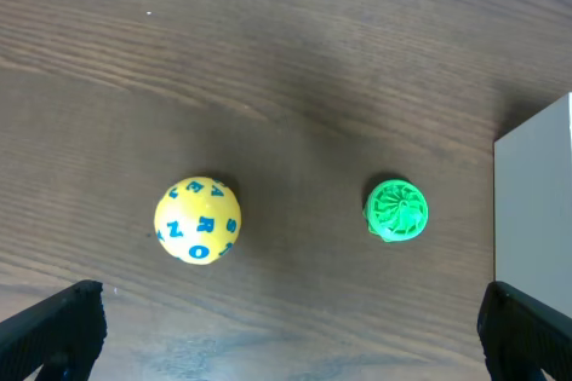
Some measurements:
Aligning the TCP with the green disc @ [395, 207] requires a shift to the right.
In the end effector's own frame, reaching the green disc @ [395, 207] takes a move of 9.0 cm to the right, 10.4 cm down and 20.7 cm forward.
